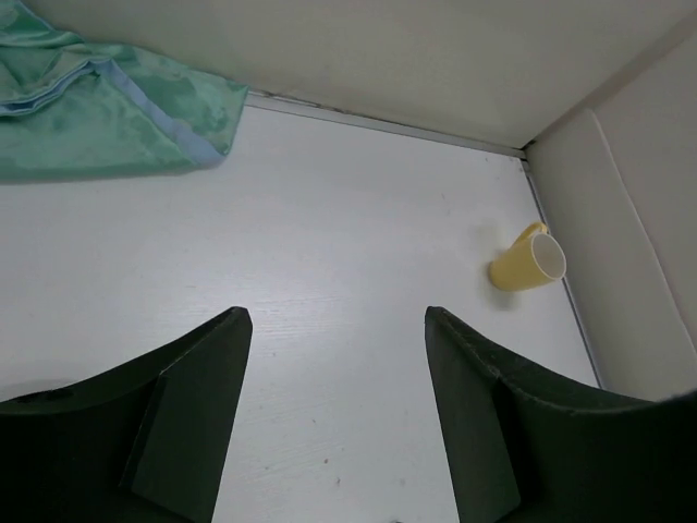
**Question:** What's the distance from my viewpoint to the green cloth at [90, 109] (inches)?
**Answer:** Close to 18.6 in.

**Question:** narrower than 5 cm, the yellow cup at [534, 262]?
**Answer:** no

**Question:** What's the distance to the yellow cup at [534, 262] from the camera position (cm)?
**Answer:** Close to 65.5 cm.

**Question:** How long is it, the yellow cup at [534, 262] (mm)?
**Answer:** It's about 121 mm long.

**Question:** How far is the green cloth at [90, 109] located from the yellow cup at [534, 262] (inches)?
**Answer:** Around 24.6 in.

